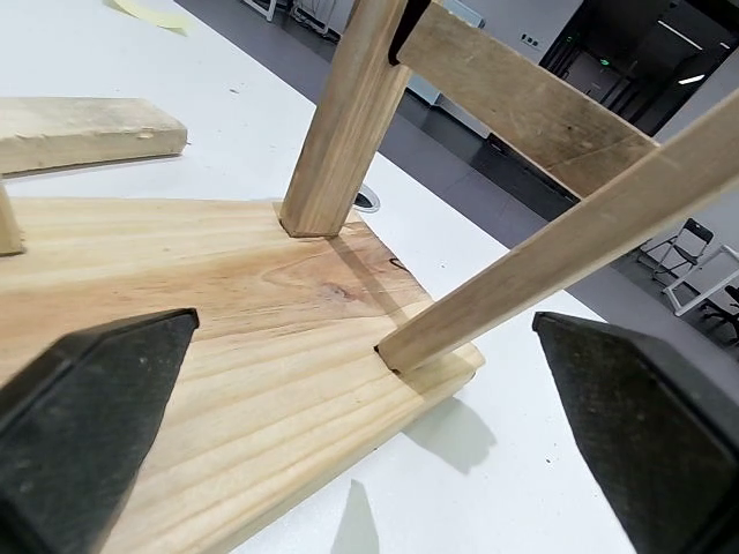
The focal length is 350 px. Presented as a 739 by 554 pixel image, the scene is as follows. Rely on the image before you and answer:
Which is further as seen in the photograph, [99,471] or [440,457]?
[440,457]

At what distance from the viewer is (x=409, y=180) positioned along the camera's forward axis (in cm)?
39.4

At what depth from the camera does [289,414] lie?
121mm

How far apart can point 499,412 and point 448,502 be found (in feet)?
0.231

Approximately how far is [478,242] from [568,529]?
0.258 metres

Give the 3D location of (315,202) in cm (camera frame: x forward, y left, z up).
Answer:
(18.7, 2.7, 5.1)

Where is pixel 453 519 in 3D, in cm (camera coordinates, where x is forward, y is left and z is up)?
(14.7, -3.6, -9.3)

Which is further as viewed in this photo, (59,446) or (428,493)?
(428,493)

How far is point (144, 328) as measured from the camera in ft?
0.248

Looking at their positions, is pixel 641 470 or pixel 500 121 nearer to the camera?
pixel 641 470

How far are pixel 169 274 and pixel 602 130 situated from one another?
0.162 meters

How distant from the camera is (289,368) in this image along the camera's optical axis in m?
0.133

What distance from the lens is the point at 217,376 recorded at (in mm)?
119

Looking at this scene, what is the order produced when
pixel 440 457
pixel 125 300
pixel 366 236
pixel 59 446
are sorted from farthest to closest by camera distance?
pixel 366 236 > pixel 440 457 > pixel 125 300 > pixel 59 446

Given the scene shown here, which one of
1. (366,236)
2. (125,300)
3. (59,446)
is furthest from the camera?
(366,236)

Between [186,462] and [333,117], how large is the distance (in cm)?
15.0

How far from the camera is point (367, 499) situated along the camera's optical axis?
137 mm

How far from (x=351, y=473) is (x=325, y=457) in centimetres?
3.2

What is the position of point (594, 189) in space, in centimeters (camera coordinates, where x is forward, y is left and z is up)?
(11.3, -7.3, 3.5)

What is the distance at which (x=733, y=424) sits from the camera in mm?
49

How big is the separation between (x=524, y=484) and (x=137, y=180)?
269 mm

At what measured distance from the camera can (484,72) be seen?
0.418 ft

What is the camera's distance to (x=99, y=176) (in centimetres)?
19.3
